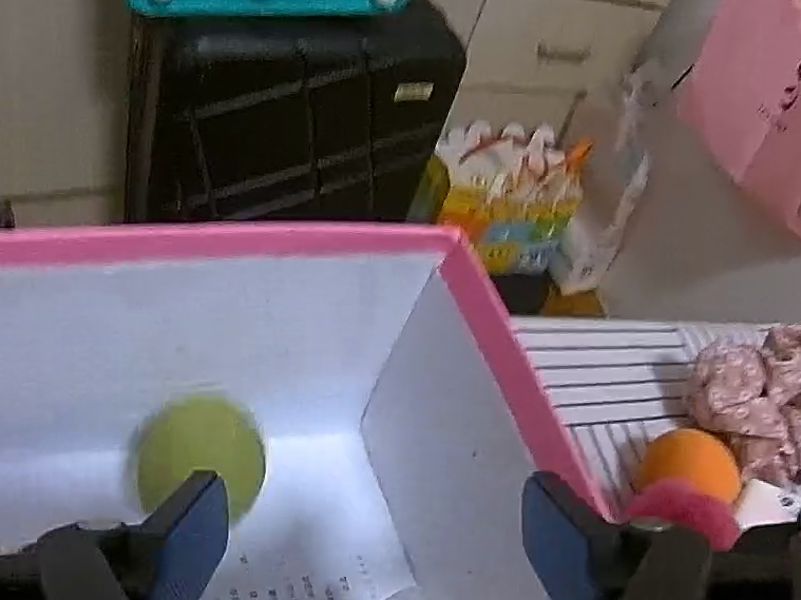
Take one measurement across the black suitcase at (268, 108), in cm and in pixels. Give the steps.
Real size ≈ 34.9 cm
Opposite edges: (130, 109), (450, 107)
Size in the image = √((450 - 130)² + (109 - 107)²) = 320 px
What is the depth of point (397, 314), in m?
0.248
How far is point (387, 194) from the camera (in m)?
0.936
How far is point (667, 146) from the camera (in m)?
1.145
